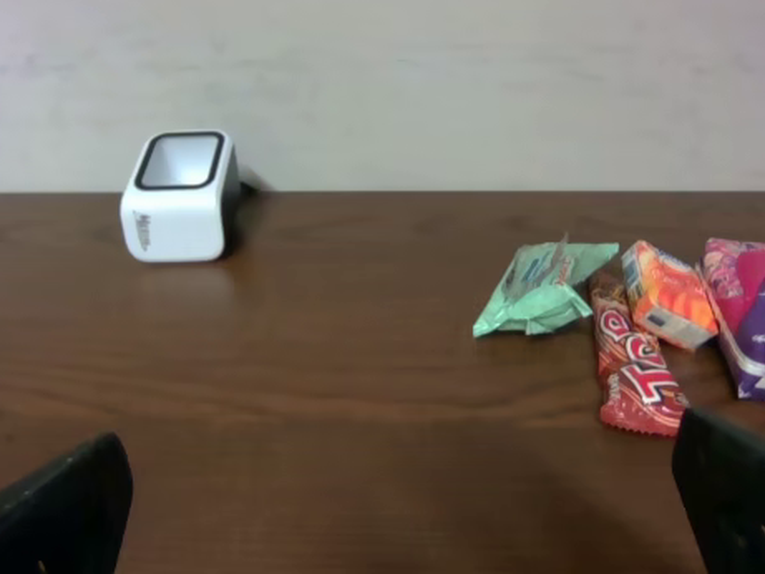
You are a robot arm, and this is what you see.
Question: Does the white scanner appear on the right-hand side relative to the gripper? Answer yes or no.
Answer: no

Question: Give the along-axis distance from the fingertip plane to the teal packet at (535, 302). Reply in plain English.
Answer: I'd say 256 millimeters.

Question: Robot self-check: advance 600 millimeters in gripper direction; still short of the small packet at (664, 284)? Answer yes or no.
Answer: no

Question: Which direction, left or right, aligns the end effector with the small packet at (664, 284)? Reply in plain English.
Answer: I'm going with right.

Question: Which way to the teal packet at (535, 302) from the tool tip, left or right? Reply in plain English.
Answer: Right, that's it.

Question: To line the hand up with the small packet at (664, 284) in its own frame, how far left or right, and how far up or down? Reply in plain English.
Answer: It's 188 millimeters right and 89 millimeters down.

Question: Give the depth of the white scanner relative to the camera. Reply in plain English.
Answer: 460 millimeters from the camera.

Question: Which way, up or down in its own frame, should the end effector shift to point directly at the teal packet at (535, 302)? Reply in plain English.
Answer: Move the gripper down.

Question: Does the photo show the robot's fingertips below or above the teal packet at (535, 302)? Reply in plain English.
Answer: The robot's fingertips appear below the teal packet at (535, 302) in the photo.

